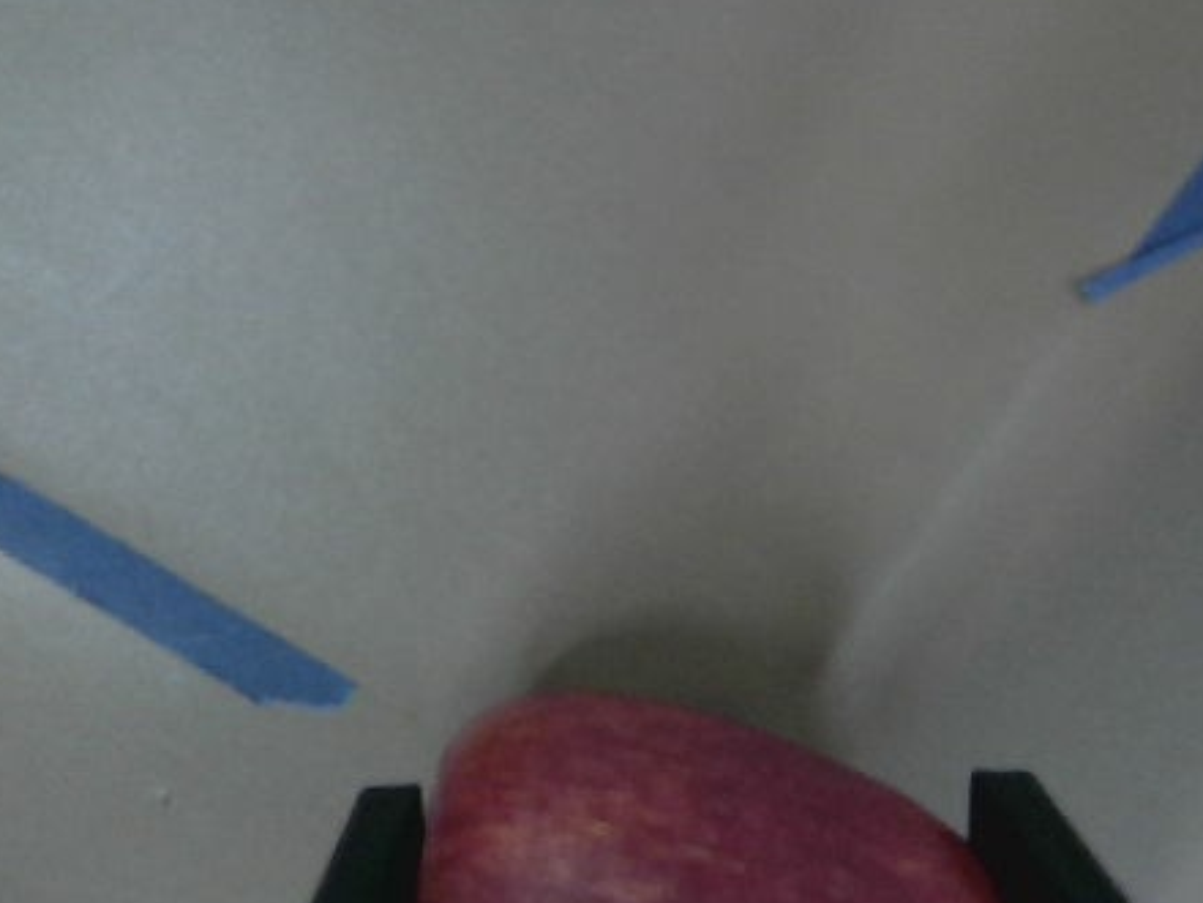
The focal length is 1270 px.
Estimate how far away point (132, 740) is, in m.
0.17
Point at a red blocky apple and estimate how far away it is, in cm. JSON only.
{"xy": [642, 868], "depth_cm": 12.9}
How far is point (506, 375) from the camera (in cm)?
16.4
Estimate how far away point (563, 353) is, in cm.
16.3
